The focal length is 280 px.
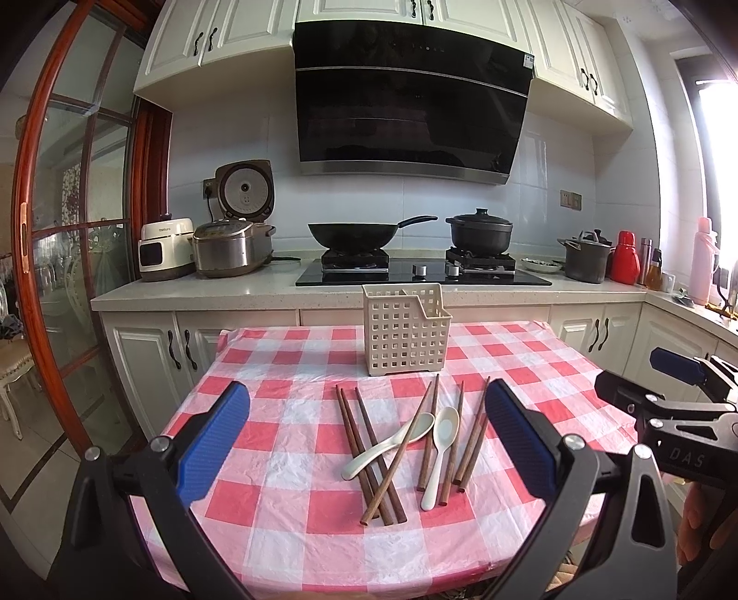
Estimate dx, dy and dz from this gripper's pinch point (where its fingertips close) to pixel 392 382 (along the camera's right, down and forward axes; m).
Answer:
(0.042, 0.100, 0.349)

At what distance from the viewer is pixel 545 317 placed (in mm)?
765

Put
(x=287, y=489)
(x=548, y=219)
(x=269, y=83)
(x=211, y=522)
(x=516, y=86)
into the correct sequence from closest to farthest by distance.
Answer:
(x=211, y=522) → (x=287, y=489) → (x=516, y=86) → (x=269, y=83) → (x=548, y=219)

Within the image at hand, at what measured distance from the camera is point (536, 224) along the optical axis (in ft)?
4.174

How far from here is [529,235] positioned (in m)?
1.289

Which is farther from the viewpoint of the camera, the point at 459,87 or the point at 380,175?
the point at 380,175

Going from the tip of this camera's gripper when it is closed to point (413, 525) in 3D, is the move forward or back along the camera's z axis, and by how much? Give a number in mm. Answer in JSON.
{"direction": "forward", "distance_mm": 87}

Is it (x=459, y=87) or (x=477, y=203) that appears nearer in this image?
(x=459, y=87)

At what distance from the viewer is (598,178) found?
1.174 meters

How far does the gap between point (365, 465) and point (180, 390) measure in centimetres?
79.5

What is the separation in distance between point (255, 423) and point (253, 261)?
0.694m

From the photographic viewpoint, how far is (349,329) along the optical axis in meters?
0.713

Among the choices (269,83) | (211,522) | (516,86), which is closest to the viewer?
(211,522)

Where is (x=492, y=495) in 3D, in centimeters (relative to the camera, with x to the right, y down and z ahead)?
(13.7, 21.1, 23.9)

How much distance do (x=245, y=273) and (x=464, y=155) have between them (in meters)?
0.980

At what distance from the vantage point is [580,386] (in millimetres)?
414

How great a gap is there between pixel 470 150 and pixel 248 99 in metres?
1.044

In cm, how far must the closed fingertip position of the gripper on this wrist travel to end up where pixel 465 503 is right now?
23.2

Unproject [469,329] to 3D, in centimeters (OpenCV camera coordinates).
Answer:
(26.5, 6.6, 70.7)

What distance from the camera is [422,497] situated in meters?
0.251

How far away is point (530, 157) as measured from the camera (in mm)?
1164

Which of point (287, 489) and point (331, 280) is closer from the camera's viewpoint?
point (287, 489)

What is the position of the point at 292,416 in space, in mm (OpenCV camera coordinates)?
(-110, 164, 386)

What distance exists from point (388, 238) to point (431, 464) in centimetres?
75.0

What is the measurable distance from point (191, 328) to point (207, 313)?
0.273 feet

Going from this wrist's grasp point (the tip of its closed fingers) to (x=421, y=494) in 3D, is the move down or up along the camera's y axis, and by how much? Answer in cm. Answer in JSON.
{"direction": "down", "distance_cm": 17.1}

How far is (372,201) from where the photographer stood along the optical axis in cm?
120.2
